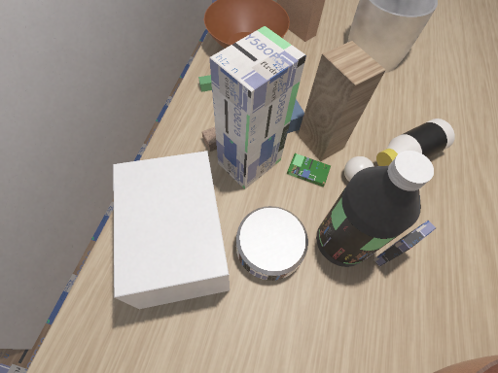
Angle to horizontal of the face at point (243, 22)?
46 degrees.
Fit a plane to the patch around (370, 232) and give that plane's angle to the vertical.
0 degrees.
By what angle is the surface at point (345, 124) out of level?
90 degrees.
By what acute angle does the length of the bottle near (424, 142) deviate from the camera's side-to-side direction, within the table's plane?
29 degrees.
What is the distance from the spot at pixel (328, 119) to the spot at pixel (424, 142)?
14 cm.
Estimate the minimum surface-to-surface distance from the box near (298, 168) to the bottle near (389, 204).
4 cm.
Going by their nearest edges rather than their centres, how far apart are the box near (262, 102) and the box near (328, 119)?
5 cm.
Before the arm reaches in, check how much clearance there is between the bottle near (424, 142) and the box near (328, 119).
4 cm.
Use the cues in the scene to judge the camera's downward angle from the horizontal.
62 degrees.
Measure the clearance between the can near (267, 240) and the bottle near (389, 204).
2 cm.
